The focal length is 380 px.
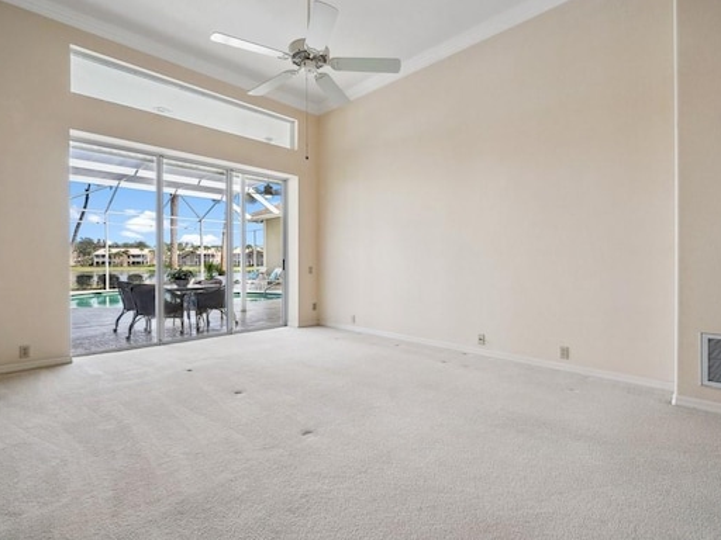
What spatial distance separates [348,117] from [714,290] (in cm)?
519

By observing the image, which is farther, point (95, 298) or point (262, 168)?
point (95, 298)

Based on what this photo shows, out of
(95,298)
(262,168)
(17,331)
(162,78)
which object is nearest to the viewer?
(17,331)

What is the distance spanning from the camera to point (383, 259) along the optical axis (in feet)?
18.6

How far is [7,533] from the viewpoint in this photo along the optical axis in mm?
1617

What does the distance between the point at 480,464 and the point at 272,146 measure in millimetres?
5460

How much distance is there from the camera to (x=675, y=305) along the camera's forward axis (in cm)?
307

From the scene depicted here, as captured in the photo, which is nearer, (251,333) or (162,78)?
(162,78)

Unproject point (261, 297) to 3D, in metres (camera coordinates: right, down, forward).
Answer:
(-2.41, 0.67, 9.36)

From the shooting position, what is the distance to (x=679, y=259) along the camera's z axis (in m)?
2.87

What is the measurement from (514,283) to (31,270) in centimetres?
518

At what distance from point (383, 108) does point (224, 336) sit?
4166 millimetres

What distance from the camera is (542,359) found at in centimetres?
397

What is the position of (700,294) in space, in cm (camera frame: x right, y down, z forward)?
(261, 19, 278)

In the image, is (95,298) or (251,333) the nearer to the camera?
(251,333)

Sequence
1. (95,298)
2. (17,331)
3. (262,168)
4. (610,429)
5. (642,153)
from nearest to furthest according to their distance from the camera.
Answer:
(610,429) → (642,153) → (17,331) → (262,168) → (95,298)

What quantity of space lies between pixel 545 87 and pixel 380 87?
8.27 feet

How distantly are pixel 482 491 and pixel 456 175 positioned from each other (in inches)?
147

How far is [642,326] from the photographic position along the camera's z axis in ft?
10.9

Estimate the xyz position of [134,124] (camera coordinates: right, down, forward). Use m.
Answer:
(-2.75, -1.79, 4.71)

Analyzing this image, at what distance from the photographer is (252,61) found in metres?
5.20

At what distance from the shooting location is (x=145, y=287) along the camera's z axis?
17.2 ft

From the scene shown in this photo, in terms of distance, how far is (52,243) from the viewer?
4.22 m
